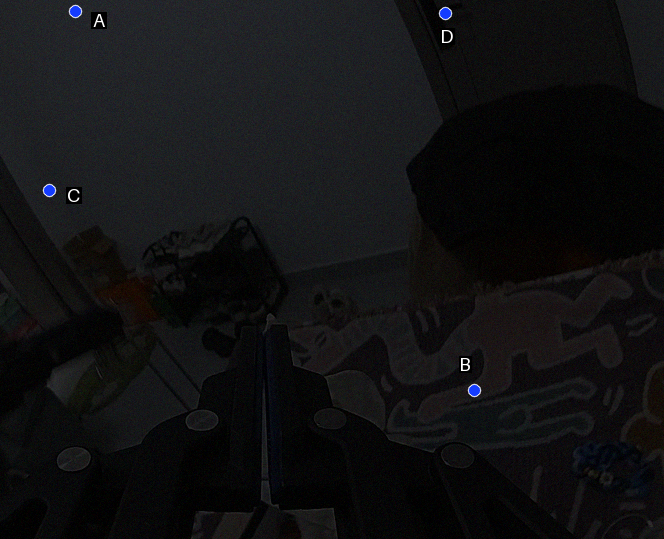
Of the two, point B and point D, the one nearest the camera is point B.
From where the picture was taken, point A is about 1.45 metres away.
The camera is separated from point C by 2.20 metres.
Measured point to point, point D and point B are 1.40 metres apart.
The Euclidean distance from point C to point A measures 1.25 metres.
